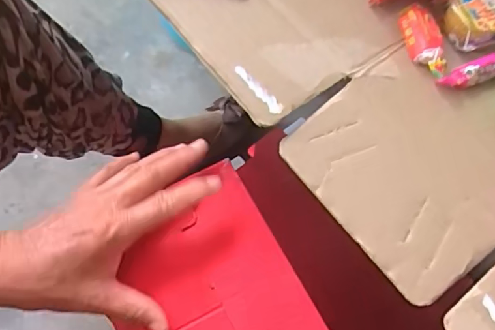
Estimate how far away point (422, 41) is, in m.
0.337
